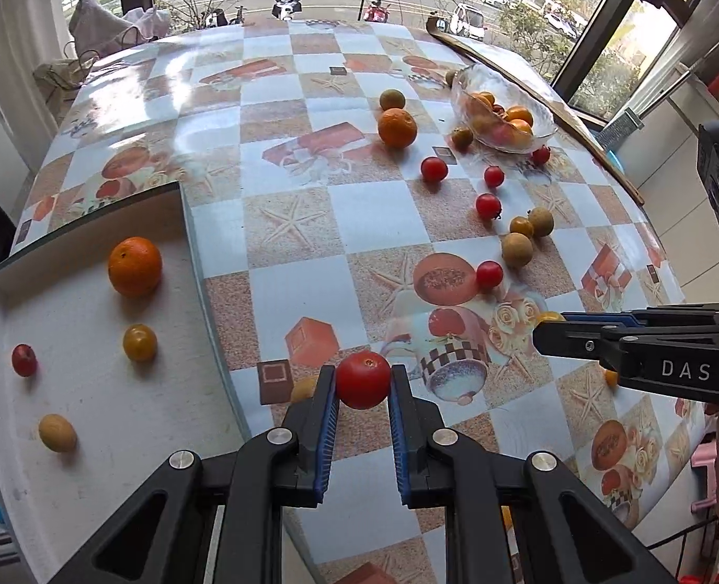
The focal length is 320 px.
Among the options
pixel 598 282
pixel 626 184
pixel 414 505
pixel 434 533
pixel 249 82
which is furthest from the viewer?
pixel 626 184

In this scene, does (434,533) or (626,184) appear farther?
(626,184)

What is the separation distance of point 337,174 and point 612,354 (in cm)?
22.7

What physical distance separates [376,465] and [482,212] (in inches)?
8.07

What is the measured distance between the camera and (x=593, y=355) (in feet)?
0.400

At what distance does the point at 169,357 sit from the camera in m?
0.167

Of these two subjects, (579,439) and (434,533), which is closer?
(434,533)

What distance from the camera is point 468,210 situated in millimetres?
256

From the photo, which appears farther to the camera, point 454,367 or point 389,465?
point 454,367

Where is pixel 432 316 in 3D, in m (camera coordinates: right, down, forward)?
(0.049, 0.016, 0.211)

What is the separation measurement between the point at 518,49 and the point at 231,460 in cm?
366.5

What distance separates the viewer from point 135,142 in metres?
0.235

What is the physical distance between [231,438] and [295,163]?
20.8 centimetres

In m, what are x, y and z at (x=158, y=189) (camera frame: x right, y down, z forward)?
(-0.136, -0.069, 0.179)

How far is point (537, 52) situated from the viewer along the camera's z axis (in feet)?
6.908

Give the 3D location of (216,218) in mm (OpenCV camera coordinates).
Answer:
(-104, -53, 215)

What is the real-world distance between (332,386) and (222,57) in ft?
1.420

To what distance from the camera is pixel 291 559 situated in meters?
0.132

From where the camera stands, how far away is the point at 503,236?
9.89 inches

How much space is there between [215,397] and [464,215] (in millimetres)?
227

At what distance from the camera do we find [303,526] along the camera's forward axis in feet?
0.475

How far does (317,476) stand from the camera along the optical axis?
67mm

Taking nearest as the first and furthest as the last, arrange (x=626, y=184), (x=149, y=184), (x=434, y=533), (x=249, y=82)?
(x=434, y=533)
(x=149, y=184)
(x=249, y=82)
(x=626, y=184)
